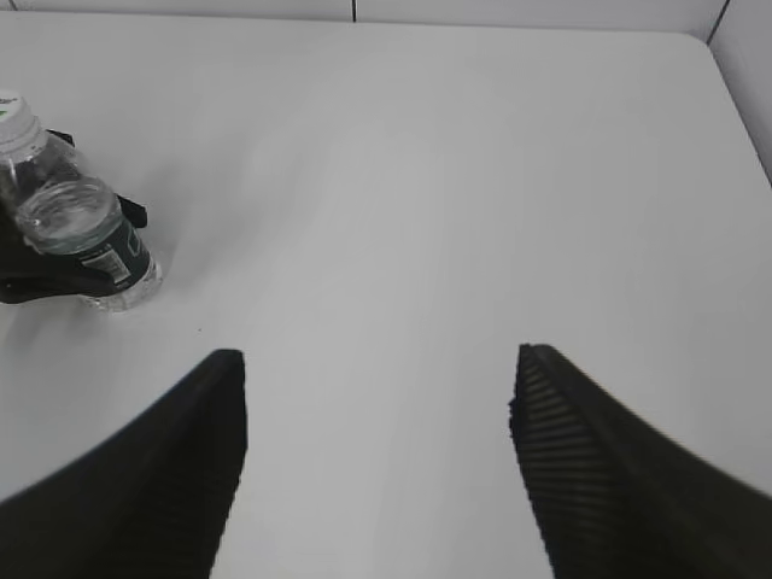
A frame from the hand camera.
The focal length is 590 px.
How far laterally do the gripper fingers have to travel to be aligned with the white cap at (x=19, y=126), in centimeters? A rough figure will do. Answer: 19 centimeters to the left
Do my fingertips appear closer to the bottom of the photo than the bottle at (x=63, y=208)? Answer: yes
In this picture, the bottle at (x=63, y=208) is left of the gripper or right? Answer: left
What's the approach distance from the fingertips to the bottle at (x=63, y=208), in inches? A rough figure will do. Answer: about 10 inches
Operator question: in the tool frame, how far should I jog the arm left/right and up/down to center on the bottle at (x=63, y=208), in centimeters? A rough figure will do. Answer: 19 centimeters to the left, then 4 centimeters down
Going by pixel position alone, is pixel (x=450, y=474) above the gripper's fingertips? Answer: no
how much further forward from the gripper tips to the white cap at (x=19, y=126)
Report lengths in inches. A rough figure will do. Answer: about 9 inches
